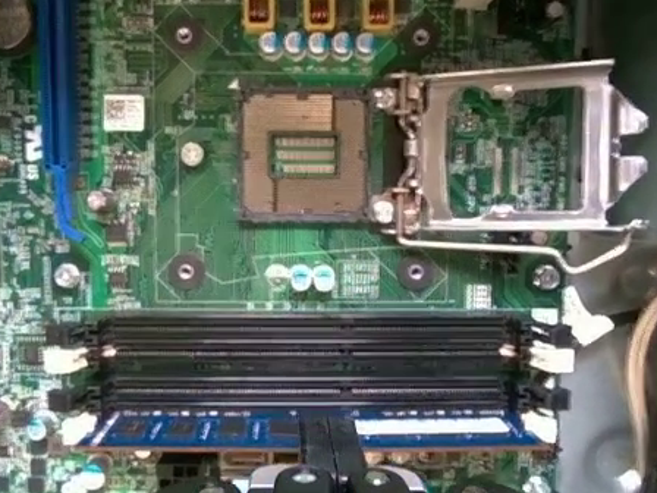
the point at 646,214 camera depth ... 167 millimetres
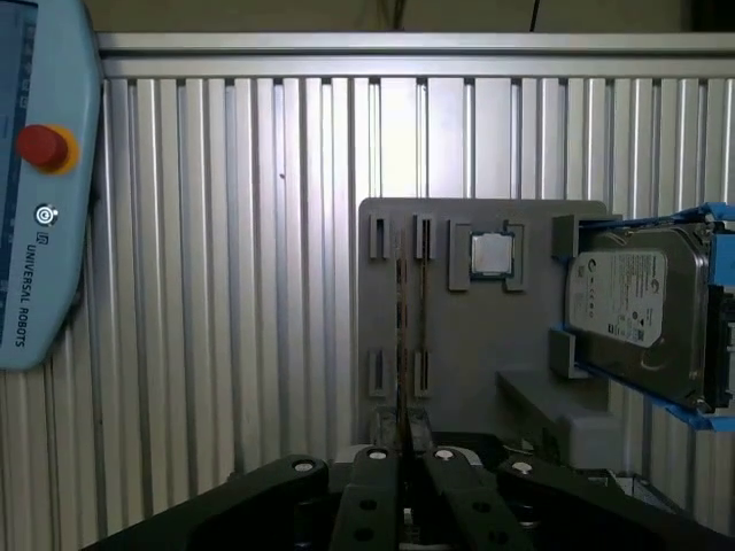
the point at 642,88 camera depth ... 375 millimetres
